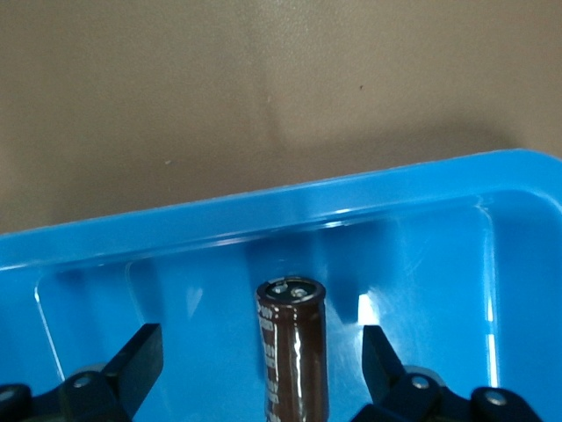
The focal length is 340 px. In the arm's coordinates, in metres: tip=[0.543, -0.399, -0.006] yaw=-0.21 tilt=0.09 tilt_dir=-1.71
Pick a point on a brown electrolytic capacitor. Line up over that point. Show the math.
Brown electrolytic capacitor: pixel (291, 312)
Going straight down, the gripper lands at: (262, 343)
Error right in the picture: about 0.013 m
Error up in the picture: about 0.029 m
Picture right, in the arm's axes = (cos(yaw), sin(yaw)) = (cos(-0.21), sin(-0.21)) = (0.978, -0.208)
Picture up, in the arm's axes = (-sin(yaw), cos(yaw)) = (0.208, 0.978)
Move = error right * picture right + error up * picture up = 0.013 * (0.978, -0.208) + 0.029 * (0.208, 0.978) = (0.019, 0.026) m
Target = tip + move = (0.543, -0.399) + (0.019, 0.026) = (0.562, -0.373) m
Distance to move = sqrt(0.019^2 + 0.026^2) = 0.032 m
Lined up to begin with (within 0.02 m)? 0.032 >= 0.02, so no
